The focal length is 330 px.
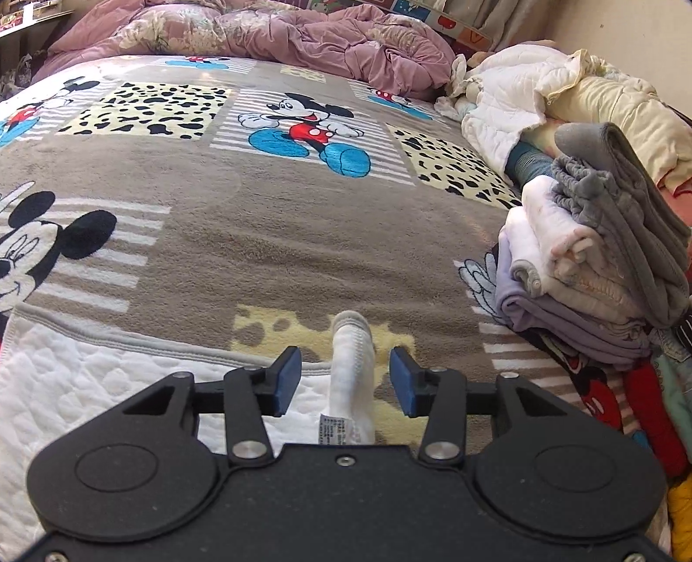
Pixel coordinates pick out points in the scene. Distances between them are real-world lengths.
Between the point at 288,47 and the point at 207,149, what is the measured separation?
78.0 cm

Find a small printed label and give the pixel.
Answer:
(325, 427)

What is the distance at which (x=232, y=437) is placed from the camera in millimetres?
63

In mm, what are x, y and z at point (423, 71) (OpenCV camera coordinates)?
(266, -723, 930)

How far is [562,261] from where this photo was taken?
269 mm

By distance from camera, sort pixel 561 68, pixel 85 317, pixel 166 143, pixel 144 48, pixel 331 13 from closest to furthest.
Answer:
pixel 85 317 → pixel 166 143 → pixel 561 68 → pixel 144 48 → pixel 331 13

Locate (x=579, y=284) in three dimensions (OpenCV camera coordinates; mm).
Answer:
(248, 4, 281)

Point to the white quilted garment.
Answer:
(352, 369)

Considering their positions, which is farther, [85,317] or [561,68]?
[561,68]

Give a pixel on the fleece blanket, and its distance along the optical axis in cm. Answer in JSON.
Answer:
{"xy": [257, 225], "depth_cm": 29.3}

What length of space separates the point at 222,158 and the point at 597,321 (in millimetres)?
504

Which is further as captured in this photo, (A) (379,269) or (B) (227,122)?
(B) (227,122)

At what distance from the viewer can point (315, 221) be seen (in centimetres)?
32.5

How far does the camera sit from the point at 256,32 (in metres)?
0.813

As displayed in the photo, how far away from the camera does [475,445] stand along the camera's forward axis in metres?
0.203

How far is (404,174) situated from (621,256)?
1.113ft

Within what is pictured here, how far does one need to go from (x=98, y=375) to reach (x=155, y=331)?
0.179 feet

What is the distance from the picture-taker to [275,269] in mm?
265

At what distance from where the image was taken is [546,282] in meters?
0.284

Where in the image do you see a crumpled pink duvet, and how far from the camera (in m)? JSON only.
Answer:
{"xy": [301, 37], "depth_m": 0.906}

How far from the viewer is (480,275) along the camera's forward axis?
0.360 metres
